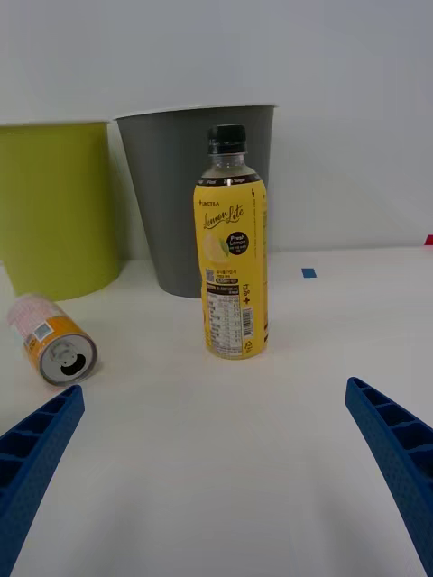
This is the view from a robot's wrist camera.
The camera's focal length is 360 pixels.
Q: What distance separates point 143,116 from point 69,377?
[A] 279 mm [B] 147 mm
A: [A]
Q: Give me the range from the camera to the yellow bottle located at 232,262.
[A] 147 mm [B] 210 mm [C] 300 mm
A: [C]
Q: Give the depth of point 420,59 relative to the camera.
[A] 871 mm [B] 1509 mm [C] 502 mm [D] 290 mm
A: [C]
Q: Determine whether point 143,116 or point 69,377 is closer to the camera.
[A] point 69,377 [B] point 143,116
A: [A]
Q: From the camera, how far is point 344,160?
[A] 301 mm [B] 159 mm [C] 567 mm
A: [C]
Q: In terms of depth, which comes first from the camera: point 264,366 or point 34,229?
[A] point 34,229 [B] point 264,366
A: [B]
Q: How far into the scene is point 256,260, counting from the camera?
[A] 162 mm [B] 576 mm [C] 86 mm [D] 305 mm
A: [D]
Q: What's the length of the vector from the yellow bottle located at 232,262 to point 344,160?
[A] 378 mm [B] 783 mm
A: [A]
